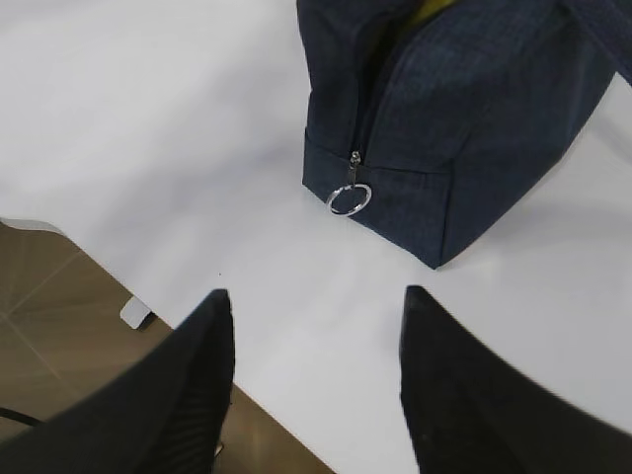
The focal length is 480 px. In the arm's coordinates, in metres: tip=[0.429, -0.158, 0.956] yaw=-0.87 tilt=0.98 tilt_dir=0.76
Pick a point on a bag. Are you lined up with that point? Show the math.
Bag: at (437, 123)
Spot straight below the gripper: (340, 437)
Offset right in the image: about 0.057 m
Offset up in the image: about 0.121 m
Image right, in the arm's axes = (cos(yaw), sin(yaw)) = (cos(-0.87), sin(-0.87)) = (0.645, -0.764)
Image up, in the arm's axes = (-sin(yaw), cos(yaw)) = (0.764, 0.645)
Move = offset right * image right + offset up * image up = 0.057 * (0.645, -0.764) + 0.121 * (0.764, 0.645) = (0.129, 0.034) m
New position = tip + move = (0.429, -0.158) + (0.129, 0.034) = (0.558, -0.124) m
Length of the move = sqrt(0.129^2 + 0.034^2) = 0.133 m
Lined up (within 0.02 m)? 0.133 >= 0.02, so no
